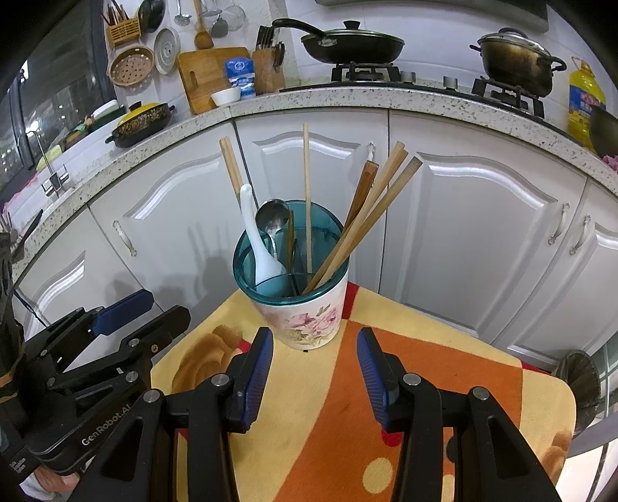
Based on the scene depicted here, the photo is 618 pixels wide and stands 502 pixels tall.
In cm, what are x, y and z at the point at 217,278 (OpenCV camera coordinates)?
(-31.4, 1.7, 75.3)

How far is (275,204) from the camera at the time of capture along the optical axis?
0.823 ft

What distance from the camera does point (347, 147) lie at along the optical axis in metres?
0.48

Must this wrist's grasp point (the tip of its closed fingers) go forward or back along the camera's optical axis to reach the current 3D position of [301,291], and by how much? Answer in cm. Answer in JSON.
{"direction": "forward", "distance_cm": 12.7}

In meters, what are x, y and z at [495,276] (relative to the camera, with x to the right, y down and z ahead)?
(0.460, 0.007, 0.464)

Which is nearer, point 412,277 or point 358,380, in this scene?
point 358,380

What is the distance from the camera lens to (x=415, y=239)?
1.804 feet

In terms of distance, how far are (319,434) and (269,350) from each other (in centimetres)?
17.1

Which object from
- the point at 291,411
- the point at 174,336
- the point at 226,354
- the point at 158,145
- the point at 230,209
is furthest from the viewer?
the point at 230,209

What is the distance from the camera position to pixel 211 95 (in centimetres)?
62.0

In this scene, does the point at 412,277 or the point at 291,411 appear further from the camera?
the point at 412,277

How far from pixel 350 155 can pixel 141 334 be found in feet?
1.71

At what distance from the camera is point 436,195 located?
1.438ft

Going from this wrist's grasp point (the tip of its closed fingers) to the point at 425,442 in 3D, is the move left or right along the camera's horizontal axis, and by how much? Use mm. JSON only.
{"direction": "right", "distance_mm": 30}

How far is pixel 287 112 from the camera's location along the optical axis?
1.557ft

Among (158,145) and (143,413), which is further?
(158,145)

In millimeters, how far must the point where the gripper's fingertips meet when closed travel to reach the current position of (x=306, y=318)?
95

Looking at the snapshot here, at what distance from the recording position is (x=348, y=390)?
246mm

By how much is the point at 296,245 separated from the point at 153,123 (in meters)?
0.79

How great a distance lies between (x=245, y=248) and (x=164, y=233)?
0.42 meters

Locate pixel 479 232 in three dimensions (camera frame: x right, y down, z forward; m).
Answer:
(0.373, -0.092, 0.428)

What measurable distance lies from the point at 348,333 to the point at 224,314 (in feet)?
0.62

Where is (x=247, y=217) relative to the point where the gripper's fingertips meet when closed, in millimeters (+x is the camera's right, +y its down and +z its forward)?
(-65, -93, 100)

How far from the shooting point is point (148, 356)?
0.338 feet

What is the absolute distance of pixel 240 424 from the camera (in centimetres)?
6.3

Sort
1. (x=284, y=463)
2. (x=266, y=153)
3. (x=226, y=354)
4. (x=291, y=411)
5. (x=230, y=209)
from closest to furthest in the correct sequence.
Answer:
(x=284, y=463) < (x=291, y=411) < (x=226, y=354) < (x=266, y=153) < (x=230, y=209)

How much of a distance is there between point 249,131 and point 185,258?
0.41m
